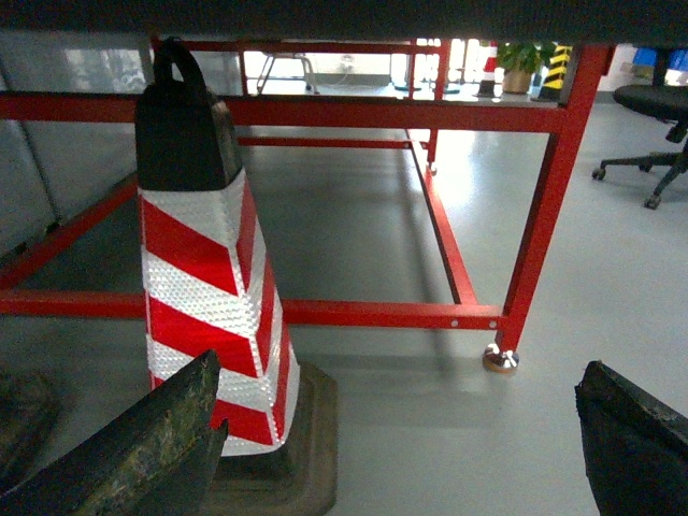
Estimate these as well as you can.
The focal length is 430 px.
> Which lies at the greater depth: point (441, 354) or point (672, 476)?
Point (441, 354)
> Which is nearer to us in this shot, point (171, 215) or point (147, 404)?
Point (147, 404)
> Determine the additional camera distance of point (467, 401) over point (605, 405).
Approx. 79.1 cm
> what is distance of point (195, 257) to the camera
Approx. 51.7 cm
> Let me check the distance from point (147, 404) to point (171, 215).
Approx. 45.9 cm
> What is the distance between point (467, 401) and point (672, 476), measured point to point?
Approx. 86.2 cm
